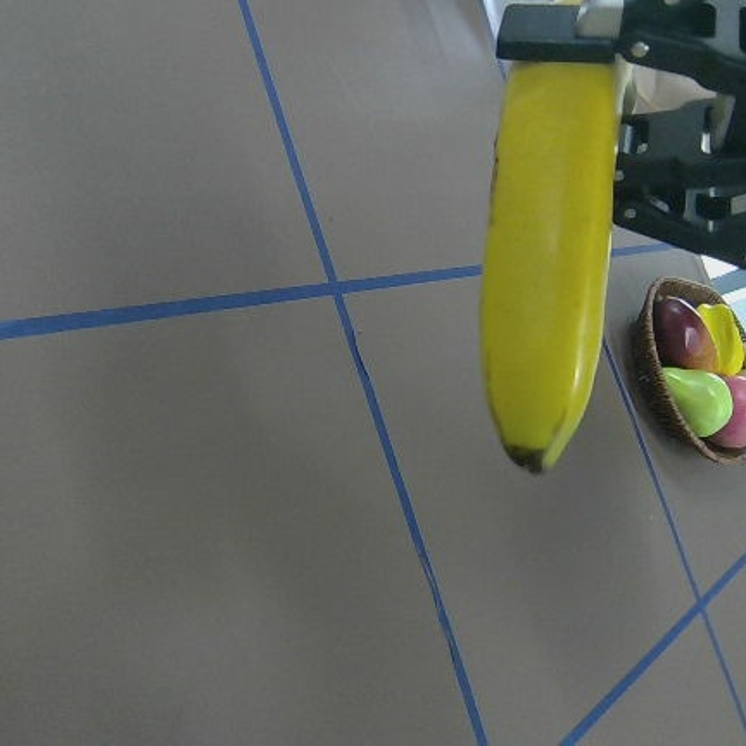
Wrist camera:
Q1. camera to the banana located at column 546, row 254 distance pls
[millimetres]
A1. ~261 millimetres

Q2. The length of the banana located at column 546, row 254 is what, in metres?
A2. ~0.137 metres

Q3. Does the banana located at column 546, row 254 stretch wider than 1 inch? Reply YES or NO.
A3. YES

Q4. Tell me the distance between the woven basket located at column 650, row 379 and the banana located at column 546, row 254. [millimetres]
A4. ~694 millimetres

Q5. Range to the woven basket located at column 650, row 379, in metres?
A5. ~0.882 metres

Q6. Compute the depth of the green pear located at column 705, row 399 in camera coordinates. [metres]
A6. ~0.875 metres

